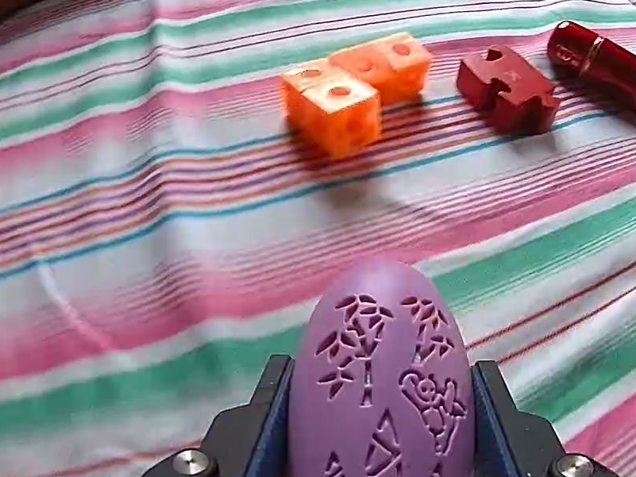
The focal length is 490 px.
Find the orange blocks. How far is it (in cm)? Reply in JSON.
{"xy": [358, 89], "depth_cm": 15.9}
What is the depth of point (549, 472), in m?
0.075
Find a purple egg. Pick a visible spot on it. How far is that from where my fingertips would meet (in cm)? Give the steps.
Where the fingertips would meet: at (379, 370), depth ≈ 13.1 cm
Purple egg: at (379, 411), depth ≈ 9.2 cm
Forward = object depth - fingertip depth = 9.2 - 13.1 = -3.9 cm
Right of the fingertips ≈ 0.0 cm
Down from the fingertips ≈ -0.2 cm
Total distance = √(forward² + right² + down²) = √((-3.9)² + 0.0² + (-0.2)²) = 3.9 cm
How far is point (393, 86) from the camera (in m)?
0.181
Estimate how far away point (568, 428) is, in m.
0.117
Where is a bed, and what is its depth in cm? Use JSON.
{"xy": [67, 197], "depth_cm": 14.7}
